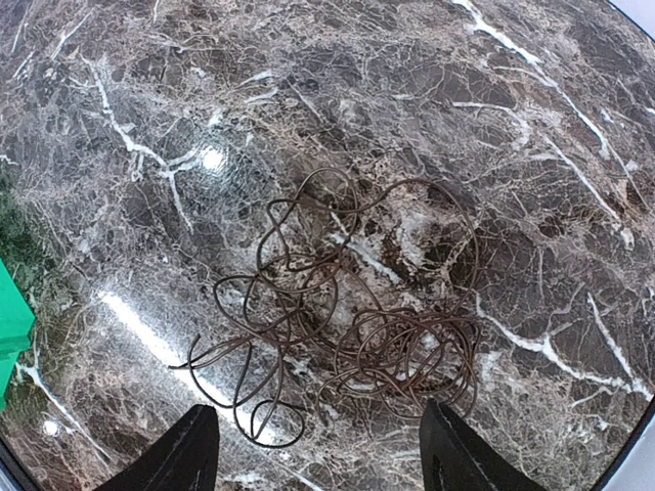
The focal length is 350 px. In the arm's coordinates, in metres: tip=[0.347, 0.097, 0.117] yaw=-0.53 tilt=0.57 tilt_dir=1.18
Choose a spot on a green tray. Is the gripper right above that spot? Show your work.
Green tray: at (16, 317)
Where the gripper would land: (335, 357)
Gap right in the image: about -0.254 m
Gap up in the image: about 0.010 m
Image right, in the arm's axes = (cos(yaw), sin(yaw)) = (cos(-0.53), sin(-0.53)) = (0.863, -0.506)
Image up, in the arm's axes = (-sin(yaw), cos(yaw)) = (0.506, 0.863)
Move = gap right * image right + gap up * image up = -0.254 * (0.863, -0.506) + 0.010 * (0.506, 0.863) = (-0.214, 0.137) m
Goal = tip + move = (0.347, 0.097) + (-0.214, 0.137) = (0.133, 0.234) m
Distance to move = sqrt((-0.214)^2 + 0.137^2) = 0.254 m
Lined up (within 0.02 m)? 0.254 >= 0.02, so no
